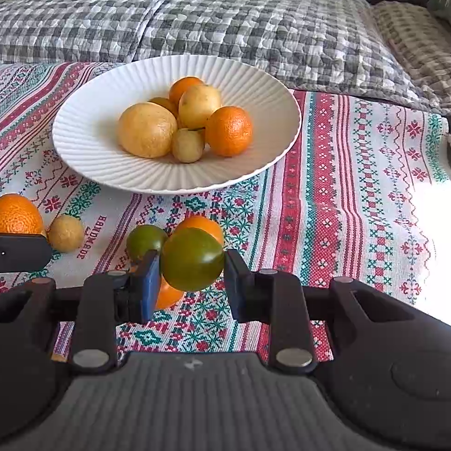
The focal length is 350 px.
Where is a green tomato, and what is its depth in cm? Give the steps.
Position in the image: (193, 259)
Edge pixels: (171, 285), (210, 235)
Span in pixels = sqrt((210 - 171)**2 + (285 - 235)**2) = 63 px
Real span ~ 2.6 cm
Depth = focal length * real span / span in pixels = 350 * 2.6 / 63 = 14.4 cm
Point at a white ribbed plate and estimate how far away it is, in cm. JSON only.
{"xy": [84, 125], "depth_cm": 29.5}
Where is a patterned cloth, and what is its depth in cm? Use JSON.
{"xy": [362, 200], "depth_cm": 24.8}
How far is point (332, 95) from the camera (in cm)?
33.7
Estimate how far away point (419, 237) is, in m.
0.209
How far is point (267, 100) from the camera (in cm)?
30.7
